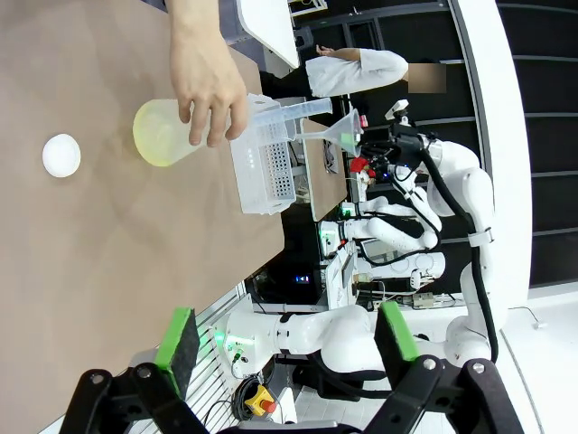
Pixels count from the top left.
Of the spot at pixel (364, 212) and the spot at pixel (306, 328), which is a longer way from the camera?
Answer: The spot at pixel (364, 212)
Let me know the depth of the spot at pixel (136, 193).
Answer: 18.0 in
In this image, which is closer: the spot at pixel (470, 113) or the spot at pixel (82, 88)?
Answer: The spot at pixel (82, 88)
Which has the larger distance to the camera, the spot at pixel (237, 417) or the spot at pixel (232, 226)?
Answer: The spot at pixel (237, 417)
